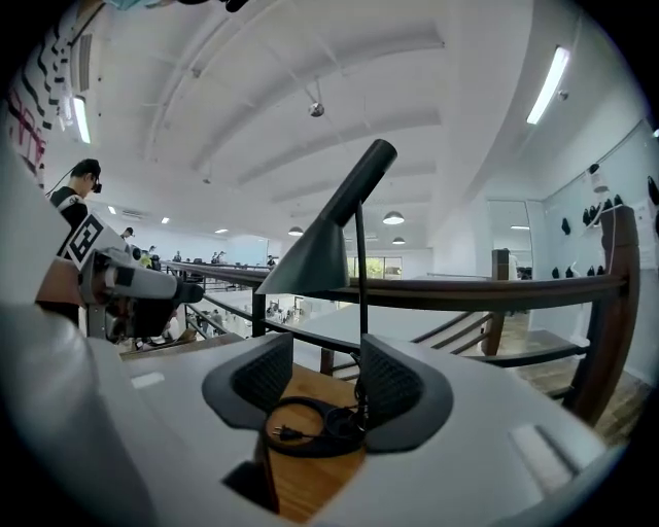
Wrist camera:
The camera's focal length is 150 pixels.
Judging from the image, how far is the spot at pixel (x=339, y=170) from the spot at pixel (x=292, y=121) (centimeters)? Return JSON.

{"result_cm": 176}

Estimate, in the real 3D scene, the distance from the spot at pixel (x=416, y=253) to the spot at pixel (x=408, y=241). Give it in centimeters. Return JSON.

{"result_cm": 66}

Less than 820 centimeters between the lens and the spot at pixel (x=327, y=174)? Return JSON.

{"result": true}

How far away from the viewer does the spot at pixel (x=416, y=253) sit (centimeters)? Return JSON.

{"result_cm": 609}

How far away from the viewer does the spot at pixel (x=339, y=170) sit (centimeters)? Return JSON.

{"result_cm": 380}

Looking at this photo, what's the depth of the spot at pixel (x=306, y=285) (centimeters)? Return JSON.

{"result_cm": 21}

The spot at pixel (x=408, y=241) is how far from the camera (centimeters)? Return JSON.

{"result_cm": 605}

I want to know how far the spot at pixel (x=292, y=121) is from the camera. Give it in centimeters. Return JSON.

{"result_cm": 236}

